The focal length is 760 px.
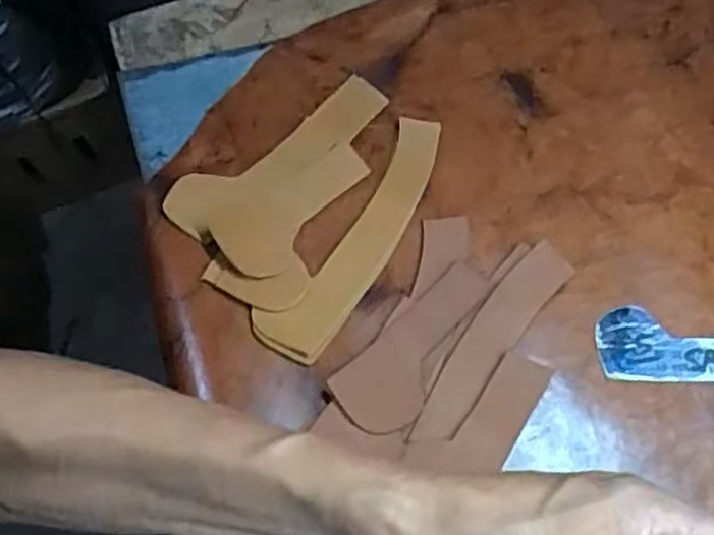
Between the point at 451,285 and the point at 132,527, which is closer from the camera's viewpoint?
the point at 132,527

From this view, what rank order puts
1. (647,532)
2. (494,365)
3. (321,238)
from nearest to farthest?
1. (647,532)
2. (494,365)
3. (321,238)

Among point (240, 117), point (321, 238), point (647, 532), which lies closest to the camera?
point (647, 532)

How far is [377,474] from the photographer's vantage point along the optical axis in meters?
0.269

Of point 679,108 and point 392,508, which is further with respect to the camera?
point 679,108

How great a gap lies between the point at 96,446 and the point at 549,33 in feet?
1.669

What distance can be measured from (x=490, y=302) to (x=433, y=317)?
40mm

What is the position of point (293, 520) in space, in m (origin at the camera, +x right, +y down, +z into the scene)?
(-0.023, 0.093, 0.279)

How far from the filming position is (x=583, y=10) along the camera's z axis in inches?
25.38

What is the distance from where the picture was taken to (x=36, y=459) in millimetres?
304

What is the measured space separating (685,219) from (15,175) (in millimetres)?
1338

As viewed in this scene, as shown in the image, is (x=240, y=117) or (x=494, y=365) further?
(x=240, y=117)

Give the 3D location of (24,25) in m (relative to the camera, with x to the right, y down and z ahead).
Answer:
(-0.589, -0.429, 1.342)

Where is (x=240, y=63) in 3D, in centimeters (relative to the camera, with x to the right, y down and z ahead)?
(-9.8, -17.2, 63.5)

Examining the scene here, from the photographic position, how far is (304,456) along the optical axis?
0.917 feet

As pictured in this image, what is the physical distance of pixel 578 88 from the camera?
0.609 metres

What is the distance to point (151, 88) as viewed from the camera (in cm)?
62.5

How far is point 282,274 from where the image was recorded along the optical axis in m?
0.533

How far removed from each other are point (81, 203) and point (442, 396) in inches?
50.35

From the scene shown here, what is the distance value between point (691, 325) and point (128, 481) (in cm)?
38.7

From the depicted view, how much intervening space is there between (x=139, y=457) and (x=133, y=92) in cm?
40.9

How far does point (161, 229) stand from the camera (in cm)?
56.3

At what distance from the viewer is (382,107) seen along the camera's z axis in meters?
0.608
